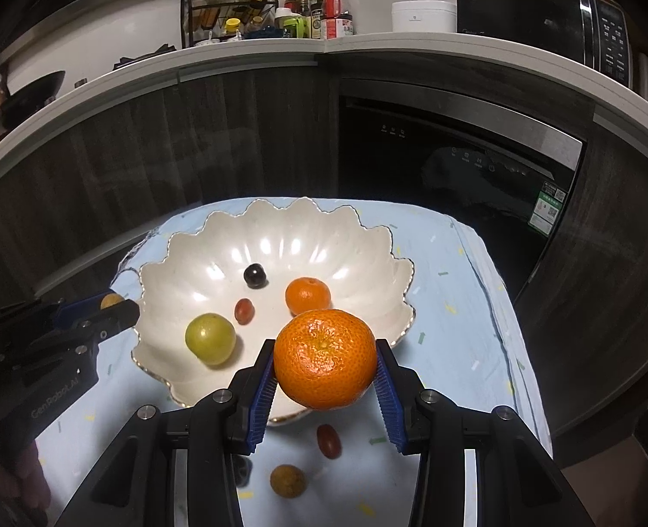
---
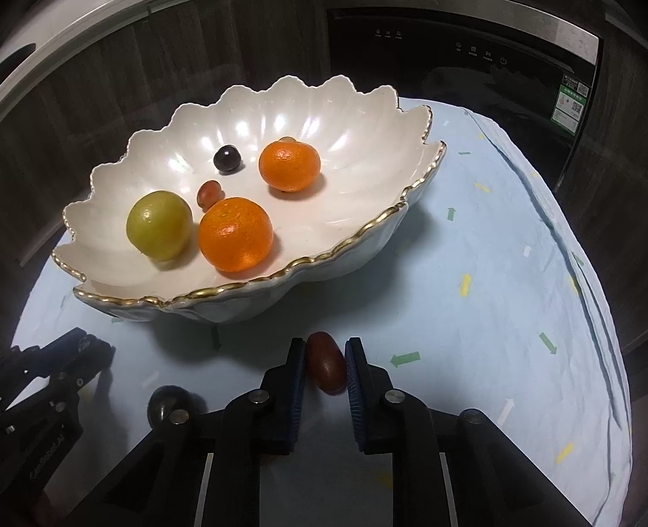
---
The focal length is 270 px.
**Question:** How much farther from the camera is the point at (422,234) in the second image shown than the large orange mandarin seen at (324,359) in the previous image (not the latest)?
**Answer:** 79 millimeters

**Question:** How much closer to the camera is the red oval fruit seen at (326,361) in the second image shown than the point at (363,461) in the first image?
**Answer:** 53 millimeters

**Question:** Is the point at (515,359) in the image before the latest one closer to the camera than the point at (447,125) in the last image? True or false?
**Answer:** True

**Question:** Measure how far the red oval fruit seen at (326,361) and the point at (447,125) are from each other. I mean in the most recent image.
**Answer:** ~303 millimeters

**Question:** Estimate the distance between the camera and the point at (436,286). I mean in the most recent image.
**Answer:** ~143 millimeters

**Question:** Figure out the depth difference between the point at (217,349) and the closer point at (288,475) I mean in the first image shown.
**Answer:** ~67 millimeters

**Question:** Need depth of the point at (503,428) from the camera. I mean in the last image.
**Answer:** ~87 millimeters

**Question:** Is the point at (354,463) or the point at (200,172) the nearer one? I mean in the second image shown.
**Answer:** The point at (354,463)

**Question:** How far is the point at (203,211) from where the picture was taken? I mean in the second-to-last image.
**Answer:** ~466 millimeters

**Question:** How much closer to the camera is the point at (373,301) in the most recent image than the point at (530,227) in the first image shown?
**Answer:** 199 millimeters

